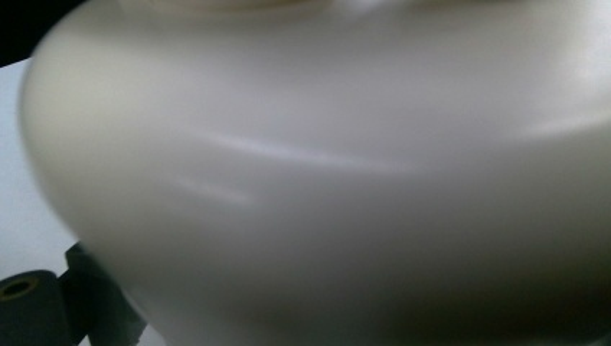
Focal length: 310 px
(1) the depth at point (36, 195)?
Solution: Approximately 18.5 cm
(2) distance point (36, 195) and point (58, 265)
Solution: Approximately 6.1 cm
(3) Am I right that point (58, 265) is closer to the camera than point (29, 198), or not?
Solution: Yes
